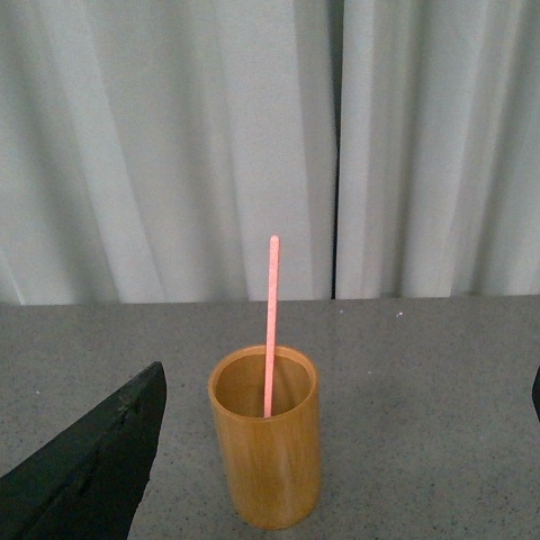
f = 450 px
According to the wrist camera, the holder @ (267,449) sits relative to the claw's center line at 19.0 centimeters down.
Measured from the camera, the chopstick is 35.8 centimeters away.
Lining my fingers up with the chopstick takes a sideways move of 3.5 centimeters to the left.
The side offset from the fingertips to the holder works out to 3.4 centimeters to the left.
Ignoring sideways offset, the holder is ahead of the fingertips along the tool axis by 13.3 centimeters.
